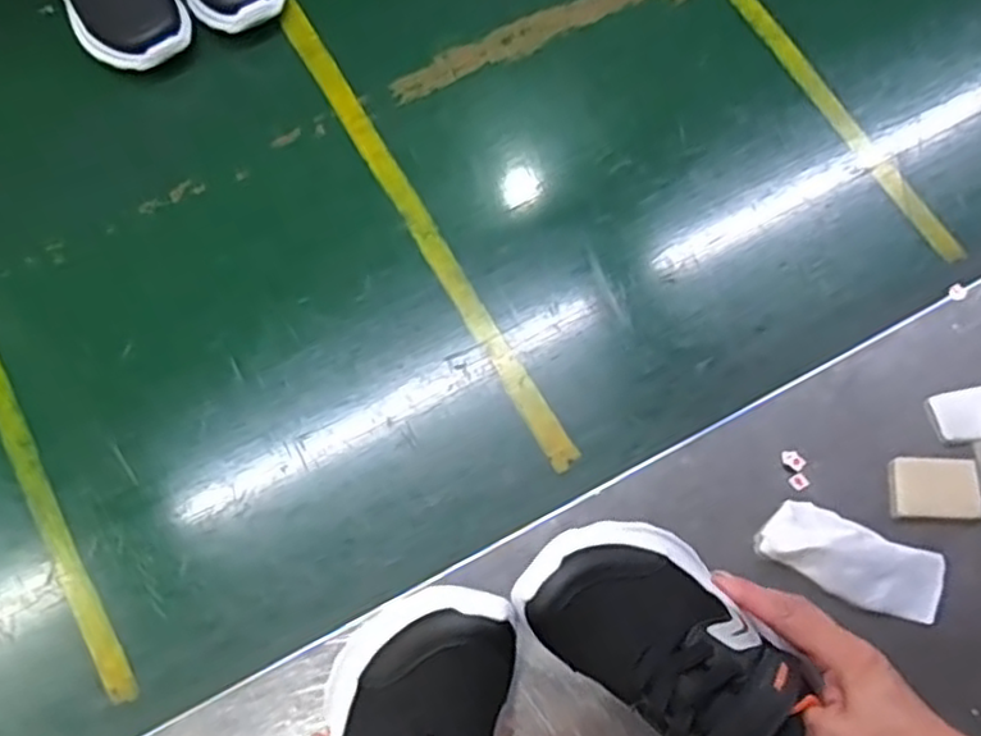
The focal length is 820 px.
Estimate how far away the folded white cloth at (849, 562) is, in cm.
54.2
